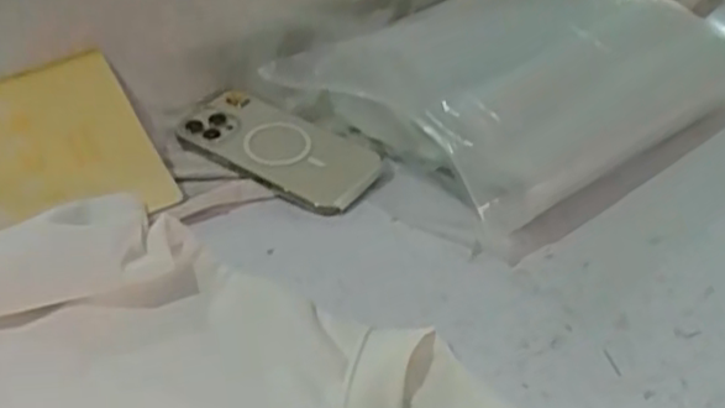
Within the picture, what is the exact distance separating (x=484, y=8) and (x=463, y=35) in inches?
1.28

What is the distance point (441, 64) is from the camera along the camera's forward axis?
0.773 metres

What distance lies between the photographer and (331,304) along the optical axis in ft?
1.680

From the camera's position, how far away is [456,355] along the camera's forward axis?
482 millimetres

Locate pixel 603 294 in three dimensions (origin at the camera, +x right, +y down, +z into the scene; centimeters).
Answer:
(15.3, 5.8, 52.3)

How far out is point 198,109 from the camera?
2.166 ft

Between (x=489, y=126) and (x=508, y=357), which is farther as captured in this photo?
(x=489, y=126)

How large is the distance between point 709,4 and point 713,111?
0.277 meters

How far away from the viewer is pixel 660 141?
2.173ft

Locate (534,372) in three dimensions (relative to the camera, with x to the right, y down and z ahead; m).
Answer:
(0.098, 0.097, 0.472)

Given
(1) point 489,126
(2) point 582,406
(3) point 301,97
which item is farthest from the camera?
(3) point 301,97

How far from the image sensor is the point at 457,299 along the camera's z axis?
1.713ft

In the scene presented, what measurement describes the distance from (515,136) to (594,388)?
0.596 ft

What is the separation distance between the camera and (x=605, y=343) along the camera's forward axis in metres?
0.487

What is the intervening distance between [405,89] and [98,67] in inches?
11.29

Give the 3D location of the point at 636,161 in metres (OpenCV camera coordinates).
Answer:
(0.214, -0.033, 0.644)

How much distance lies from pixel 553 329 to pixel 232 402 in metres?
0.197

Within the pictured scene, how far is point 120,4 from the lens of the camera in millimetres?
579

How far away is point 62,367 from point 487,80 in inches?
13.89

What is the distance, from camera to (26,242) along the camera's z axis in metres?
0.512

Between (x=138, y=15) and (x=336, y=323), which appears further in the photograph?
(x=138, y=15)

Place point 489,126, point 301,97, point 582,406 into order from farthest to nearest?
point 301,97 → point 489,126 → point 582,406

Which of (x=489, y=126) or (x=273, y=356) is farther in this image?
(x=489, y=126)
